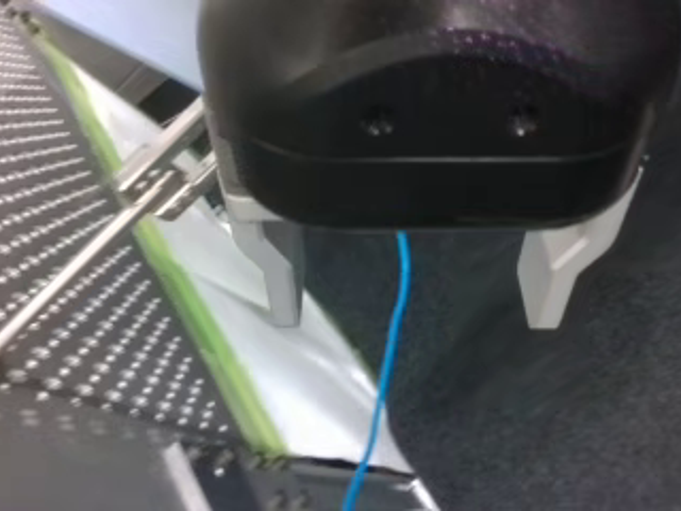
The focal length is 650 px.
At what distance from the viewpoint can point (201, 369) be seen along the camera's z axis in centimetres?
46.3

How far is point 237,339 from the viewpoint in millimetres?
564

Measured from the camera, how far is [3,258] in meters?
0.370

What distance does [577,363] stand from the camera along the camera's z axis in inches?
27.28

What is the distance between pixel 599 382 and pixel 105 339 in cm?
51.2

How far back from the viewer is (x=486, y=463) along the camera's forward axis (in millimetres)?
701

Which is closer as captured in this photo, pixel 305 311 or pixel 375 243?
pixel 305 311

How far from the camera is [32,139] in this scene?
537 mm

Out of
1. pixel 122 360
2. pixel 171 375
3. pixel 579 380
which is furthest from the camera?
pixel 579 380

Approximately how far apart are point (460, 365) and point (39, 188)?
1.627 feet

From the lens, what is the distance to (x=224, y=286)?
65.2 cm

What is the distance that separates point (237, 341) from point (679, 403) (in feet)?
1.470

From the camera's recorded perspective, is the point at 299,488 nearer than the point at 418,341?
Yes

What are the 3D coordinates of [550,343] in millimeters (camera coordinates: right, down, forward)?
(234, 99, 712)

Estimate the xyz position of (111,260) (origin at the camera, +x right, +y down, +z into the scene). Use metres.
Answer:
(-0.167, 0.004, 0.483)

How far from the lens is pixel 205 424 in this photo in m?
0.409

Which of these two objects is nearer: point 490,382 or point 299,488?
point 299,488

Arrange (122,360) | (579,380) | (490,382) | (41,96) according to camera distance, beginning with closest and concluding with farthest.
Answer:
(122,360) < (41,96) < (579,380) < (490,382)

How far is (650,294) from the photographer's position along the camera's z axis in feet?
2.230

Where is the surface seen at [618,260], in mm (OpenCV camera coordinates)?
(307, 6, 705)

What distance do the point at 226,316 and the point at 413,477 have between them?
28.6 cm

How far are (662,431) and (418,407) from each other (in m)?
0.267

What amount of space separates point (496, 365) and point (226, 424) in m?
0.399
